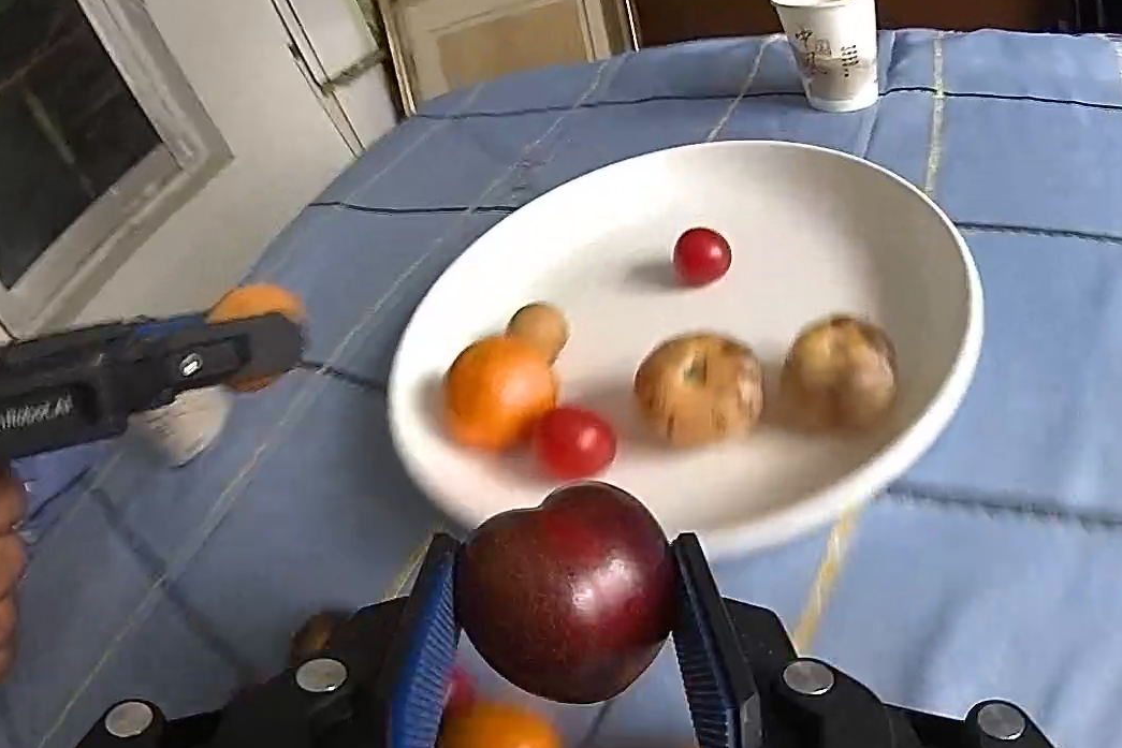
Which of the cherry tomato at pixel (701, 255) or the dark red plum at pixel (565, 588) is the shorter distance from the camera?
dark red plum
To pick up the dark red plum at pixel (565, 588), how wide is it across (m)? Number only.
0.039
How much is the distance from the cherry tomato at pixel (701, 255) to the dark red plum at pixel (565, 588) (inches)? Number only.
9.0
